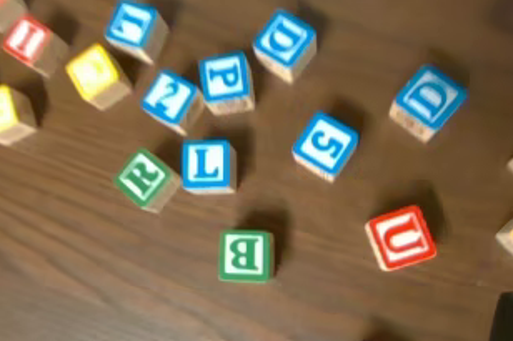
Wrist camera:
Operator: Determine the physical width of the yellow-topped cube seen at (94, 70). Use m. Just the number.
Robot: 0.032
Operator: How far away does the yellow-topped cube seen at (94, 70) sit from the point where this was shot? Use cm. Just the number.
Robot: 37.2
